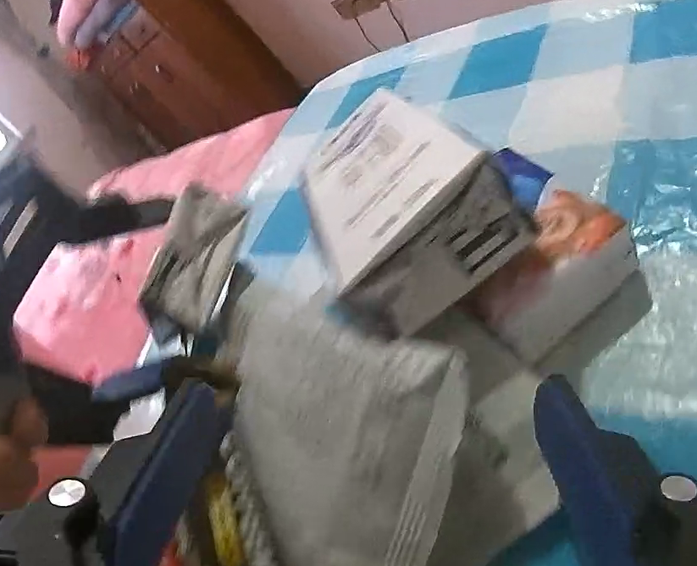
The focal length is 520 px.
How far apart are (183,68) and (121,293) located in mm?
1439

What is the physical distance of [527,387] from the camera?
0.146 m

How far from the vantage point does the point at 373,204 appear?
16.1cm

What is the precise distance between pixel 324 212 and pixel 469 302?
0.198ft

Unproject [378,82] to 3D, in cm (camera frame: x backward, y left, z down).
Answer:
(-36.8, -2.1, -14.9)

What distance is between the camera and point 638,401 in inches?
5.27

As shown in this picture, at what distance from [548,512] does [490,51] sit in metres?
0.268

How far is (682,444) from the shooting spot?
118mm

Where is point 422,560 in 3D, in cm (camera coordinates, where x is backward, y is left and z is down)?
(-12.9, -1.9, 7.7)

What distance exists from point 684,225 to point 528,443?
0.092 m

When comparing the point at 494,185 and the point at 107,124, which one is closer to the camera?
the point at 494,185

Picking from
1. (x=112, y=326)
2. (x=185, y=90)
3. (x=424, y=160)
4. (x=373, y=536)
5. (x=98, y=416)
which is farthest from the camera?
(x=185, y=90)

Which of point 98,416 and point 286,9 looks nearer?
point 98,416

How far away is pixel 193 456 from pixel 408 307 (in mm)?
78

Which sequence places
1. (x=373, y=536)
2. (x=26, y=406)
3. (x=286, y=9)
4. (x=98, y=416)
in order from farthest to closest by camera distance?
(x=286, y=9), (x=98, y=416), (x=26, y=406), (x=373, y=536)

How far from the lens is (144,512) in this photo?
79 mm

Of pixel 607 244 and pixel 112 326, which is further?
pixel 112 326

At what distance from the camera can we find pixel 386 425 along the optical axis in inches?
5.33

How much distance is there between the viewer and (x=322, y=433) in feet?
0.485

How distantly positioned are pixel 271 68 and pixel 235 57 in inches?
6.85

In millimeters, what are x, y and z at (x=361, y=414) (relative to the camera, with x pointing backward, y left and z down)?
(-140, -3, 36)

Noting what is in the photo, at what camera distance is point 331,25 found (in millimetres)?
1757

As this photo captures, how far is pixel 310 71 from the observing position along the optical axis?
2.061 meters
